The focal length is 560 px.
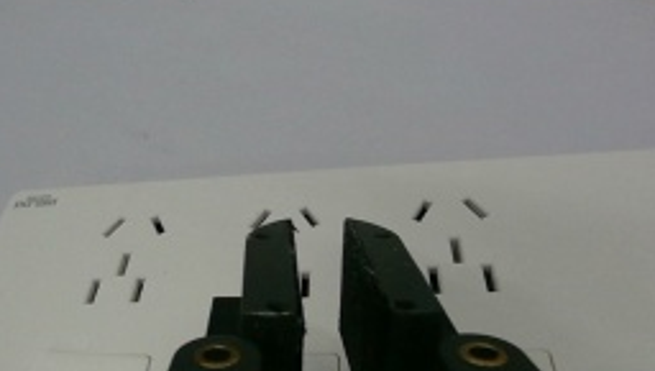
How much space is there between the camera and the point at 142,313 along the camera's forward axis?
0.437 ft

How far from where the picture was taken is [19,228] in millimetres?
160

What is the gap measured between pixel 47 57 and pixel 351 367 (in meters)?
0.274

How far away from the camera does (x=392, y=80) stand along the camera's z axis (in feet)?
0.799

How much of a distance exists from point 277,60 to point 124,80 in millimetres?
76

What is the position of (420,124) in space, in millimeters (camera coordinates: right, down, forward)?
(35, -23, 220)

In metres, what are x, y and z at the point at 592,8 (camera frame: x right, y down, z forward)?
(0.118, -0.079, 0.270)

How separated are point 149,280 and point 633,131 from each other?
6.71 inches

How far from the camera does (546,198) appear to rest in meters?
0.151

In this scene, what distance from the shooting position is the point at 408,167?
164mm

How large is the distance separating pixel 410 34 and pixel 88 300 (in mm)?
193

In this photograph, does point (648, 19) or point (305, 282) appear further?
point (648, 19)

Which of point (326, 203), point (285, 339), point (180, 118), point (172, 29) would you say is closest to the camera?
point (285, 339)

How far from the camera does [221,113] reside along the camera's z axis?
0.781 ft

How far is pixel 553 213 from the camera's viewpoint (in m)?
0.147

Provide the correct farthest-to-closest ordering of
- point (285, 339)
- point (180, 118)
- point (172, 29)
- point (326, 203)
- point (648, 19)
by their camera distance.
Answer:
point (172, 29), point (648, 19), point (180, 118), point (326, 203), point (285, 339)

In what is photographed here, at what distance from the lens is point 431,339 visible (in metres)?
0.074

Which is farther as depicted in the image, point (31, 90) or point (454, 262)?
point (31, 90)

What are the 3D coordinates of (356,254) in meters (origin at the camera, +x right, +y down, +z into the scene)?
(0.005, 0.012, 0.092)

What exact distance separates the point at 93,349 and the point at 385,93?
0.157 metres

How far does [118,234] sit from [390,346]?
0.347 feet

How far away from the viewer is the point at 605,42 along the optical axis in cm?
24.9

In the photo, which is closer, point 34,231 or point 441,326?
point 441,326
